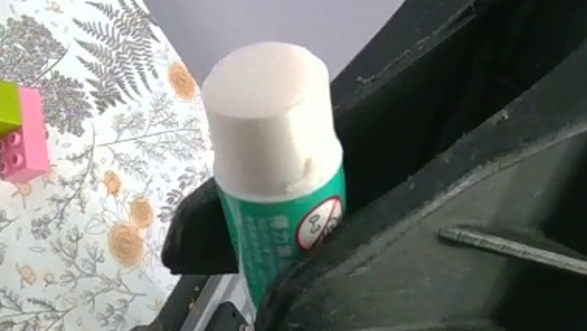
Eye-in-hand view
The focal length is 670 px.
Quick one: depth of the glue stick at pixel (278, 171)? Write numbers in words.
nine centimetres
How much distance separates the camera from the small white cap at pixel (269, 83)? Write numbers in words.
nine centimetres
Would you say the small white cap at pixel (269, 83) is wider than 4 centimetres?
no
